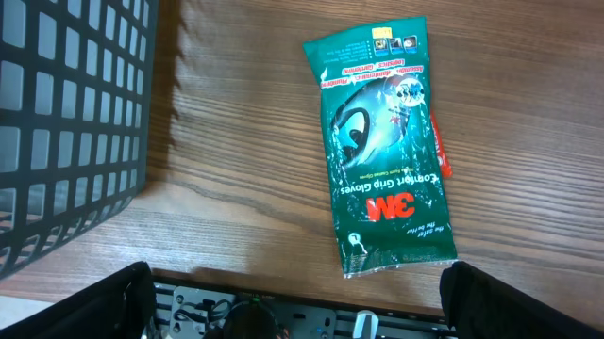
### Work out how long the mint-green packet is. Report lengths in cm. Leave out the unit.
28.4

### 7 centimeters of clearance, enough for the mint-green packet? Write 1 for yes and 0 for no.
0

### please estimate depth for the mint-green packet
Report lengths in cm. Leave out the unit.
34.0

